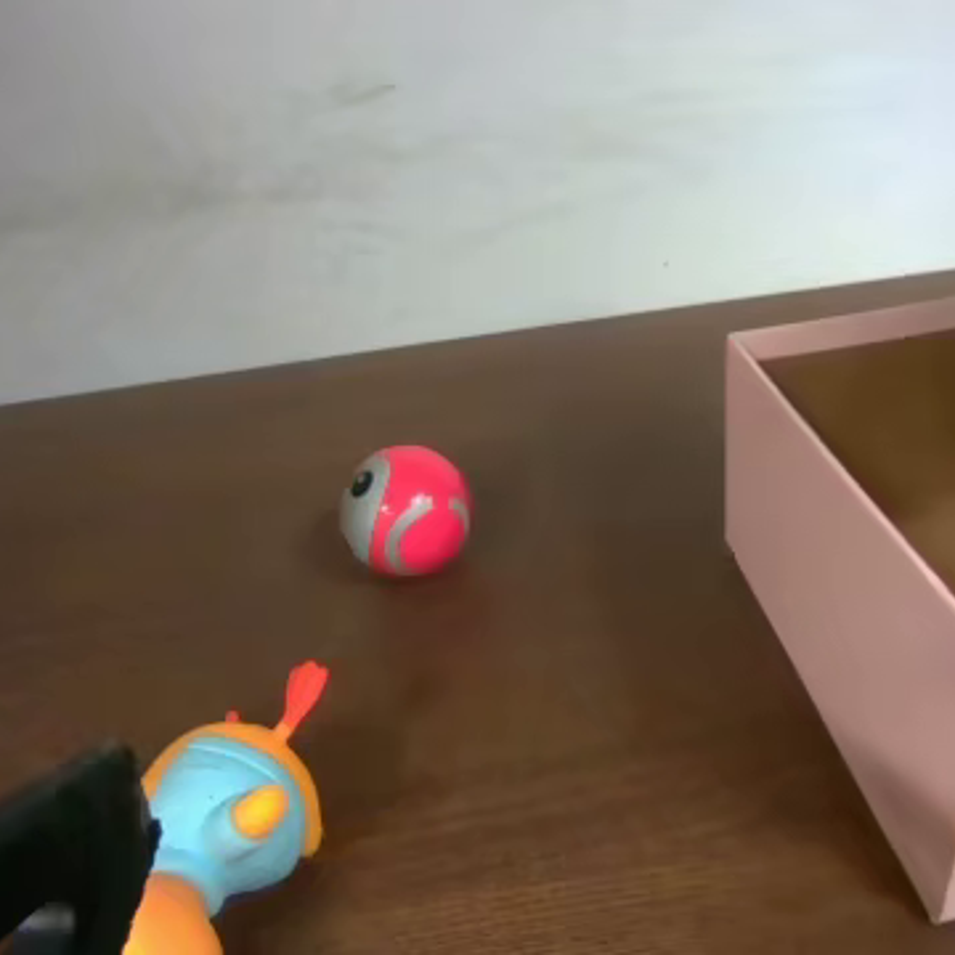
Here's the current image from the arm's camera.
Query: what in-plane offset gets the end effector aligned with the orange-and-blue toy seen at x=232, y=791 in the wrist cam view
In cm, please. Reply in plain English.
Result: Shift it 9.7 centimetres to the left and 11.8 centimetres down.
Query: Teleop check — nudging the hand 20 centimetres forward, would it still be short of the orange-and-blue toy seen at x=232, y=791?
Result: no
